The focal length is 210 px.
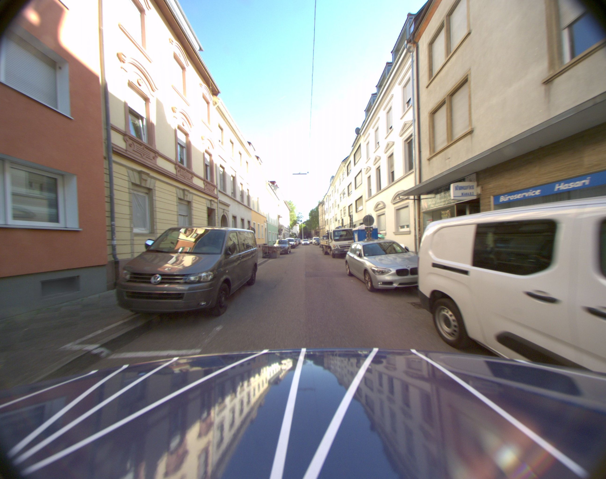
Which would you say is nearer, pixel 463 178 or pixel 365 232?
pixel 463 178

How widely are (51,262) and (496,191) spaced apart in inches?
472

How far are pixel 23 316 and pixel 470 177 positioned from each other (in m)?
12.5

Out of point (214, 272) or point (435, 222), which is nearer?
point (214, 272)

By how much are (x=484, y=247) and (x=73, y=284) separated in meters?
8.35

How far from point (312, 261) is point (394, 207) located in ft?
22.0

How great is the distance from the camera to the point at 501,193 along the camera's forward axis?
642cm

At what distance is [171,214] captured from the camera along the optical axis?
9343 mm

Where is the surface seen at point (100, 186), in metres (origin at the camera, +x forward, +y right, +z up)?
(6.09, -5.83, 1.57)

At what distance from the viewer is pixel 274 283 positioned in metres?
8.19

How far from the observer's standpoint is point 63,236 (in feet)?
16.5

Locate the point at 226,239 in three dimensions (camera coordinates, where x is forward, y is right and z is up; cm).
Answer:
(514, -188, 7)

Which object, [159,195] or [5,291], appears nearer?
[5,291]

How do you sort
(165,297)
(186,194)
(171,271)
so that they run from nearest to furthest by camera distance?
(165,297) < (171,271) < (186,194)

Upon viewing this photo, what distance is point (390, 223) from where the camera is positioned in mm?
15261

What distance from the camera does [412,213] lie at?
12.1m

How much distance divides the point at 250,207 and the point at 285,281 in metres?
16.1

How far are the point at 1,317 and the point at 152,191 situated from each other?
17.6 feet

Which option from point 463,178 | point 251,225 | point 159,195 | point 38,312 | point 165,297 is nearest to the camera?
point 165,297

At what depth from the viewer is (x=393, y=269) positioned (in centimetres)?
553

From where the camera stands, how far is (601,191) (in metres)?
4.25

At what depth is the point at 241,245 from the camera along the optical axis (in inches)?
243

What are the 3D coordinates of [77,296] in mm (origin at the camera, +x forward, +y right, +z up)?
(5375, -5740, -1371)
